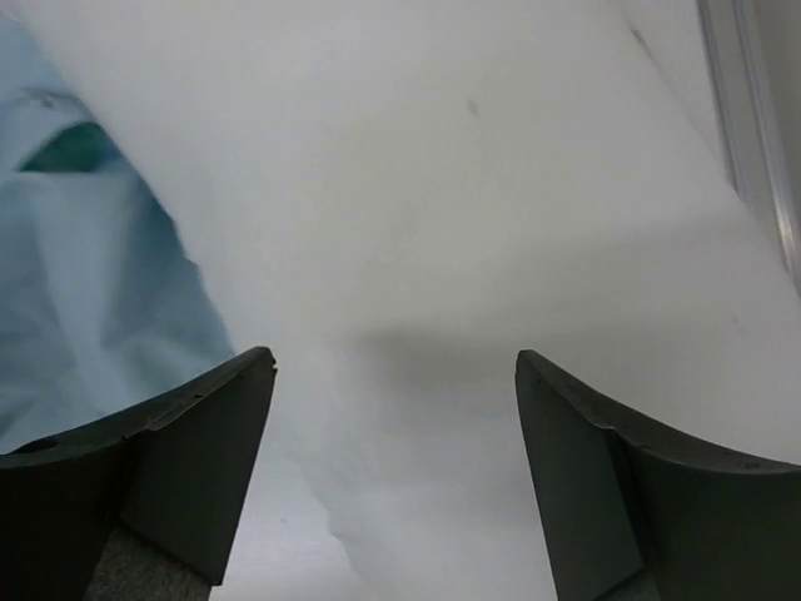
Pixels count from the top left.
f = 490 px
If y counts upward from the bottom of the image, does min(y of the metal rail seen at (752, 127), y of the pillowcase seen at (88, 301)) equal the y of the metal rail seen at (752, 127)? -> no
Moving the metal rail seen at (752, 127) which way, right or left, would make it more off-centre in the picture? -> right
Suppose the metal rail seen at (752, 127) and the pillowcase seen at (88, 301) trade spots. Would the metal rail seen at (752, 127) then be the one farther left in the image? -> yes
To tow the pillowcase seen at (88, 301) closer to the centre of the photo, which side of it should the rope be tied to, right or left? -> right
